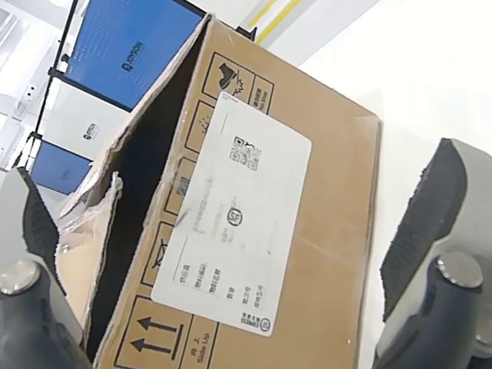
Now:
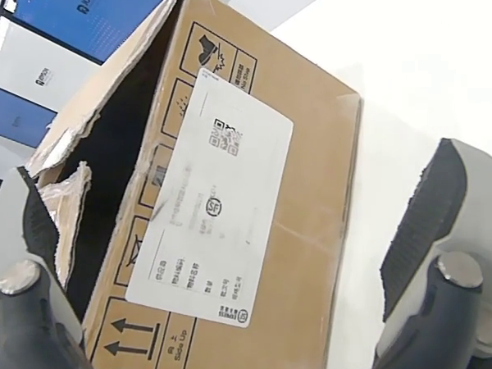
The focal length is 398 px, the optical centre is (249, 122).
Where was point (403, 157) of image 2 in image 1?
hidden
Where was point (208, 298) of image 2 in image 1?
[230, 303]
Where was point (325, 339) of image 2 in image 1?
[353, 357]
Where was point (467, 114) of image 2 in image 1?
[479, 123]
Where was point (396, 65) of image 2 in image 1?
[411, 86]
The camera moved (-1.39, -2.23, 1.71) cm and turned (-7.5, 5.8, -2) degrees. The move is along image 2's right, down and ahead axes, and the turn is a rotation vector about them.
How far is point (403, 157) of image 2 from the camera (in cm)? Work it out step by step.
Match in image 1: hidden, so can't triangulate
Depth by eye ≈ 26.3 cm
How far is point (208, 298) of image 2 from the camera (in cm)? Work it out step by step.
Match in image 1: (230, 303)
Lens distortion: small
With the camera's turn undone = (230, 303) rotated by (7.5, -5.8, 2) degrees = (186, 243)
Shift in y = 243 - 298 = -55 px
Pixels from centre = 243 - 122 = 121 px
Depth = (focal length · move down - pixels from centre · move ahead) / shift = (398 · (-2.23) - 121 · 1.71) / (-55) = (-887.54 - 206.91) / (-55) = -1094.45 / (-55) = 19.9 cm
